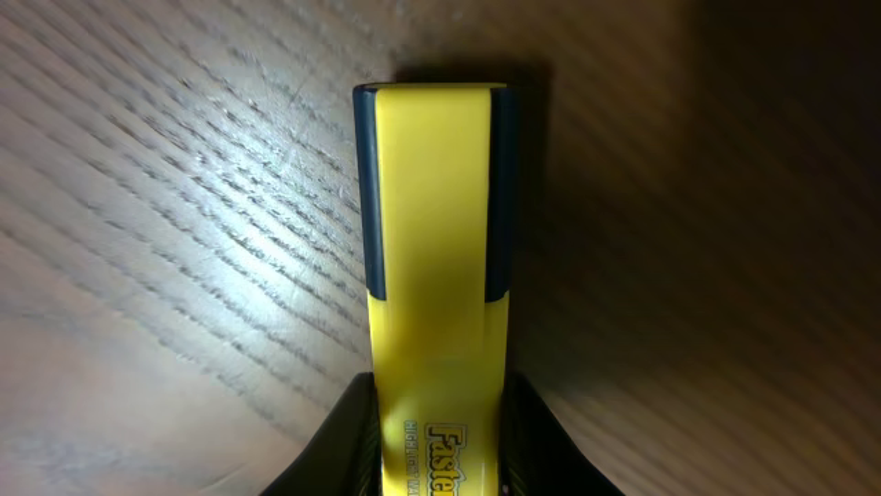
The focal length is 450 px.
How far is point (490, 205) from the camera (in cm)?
6.4
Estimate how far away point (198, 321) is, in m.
0.10
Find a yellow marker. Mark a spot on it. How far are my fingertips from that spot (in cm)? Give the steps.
Where the fingertips would meet: pixel (435, 410), depth ≈ 9.5 cm
Yellow marker: pixel (435, 128), depth ≈ 6.1 cm
Ahead = object depth - fingertip depth = 6.1 - 9.5 = -3.4 cm
Right of the fingertips ≈ 0.0 cm
Down from the fingertips ≈ -5.1 cm
Straight-line distance = √(ahead² + right² + down²) = √((-3.4)² + 0.0² + (-5.1)²) = 6.1 cm
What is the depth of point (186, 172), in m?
0.09
